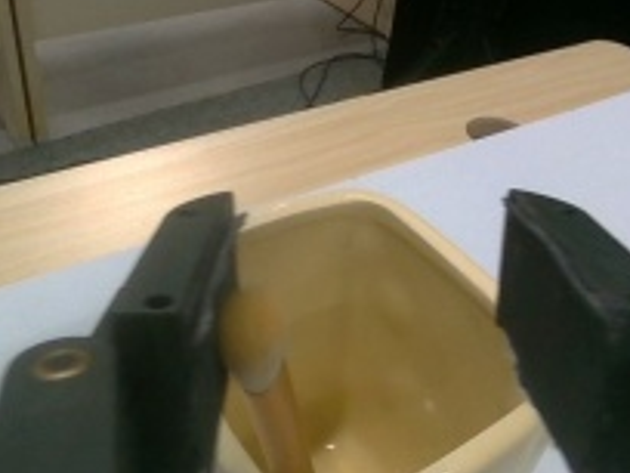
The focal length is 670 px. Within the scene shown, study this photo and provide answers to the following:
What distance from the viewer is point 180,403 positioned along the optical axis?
7.5 centimetres

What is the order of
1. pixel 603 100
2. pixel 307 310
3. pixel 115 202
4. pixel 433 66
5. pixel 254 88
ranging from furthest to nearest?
pixel 254 88
pixel 433 66
pixel 603 100
pixel 115 202
pixel 307 310

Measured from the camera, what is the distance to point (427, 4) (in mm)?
1398

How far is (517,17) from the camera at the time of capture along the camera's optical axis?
1440 mm

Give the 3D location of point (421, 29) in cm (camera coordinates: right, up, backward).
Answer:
(23.1, 45.0, -143.7)

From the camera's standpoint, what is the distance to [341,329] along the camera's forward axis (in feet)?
0.71

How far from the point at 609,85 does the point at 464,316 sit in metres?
0.47

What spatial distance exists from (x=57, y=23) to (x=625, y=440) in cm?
142.9

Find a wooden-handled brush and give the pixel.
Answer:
[270,397]

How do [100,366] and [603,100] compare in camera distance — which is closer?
[100,366]

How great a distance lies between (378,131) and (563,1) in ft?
3.44

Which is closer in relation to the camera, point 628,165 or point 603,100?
point 628,165

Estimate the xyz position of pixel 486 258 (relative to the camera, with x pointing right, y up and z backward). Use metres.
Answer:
(0.088, -0.011, -0.345)

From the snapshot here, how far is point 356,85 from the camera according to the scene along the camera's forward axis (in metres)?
1.88

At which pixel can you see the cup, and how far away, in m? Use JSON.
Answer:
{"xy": [393, 344], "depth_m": 0.205}

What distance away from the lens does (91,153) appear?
1.47 m

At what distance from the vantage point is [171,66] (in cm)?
161.3

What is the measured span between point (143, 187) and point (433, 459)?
244 millimetres

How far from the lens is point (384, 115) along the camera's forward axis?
0.48 m
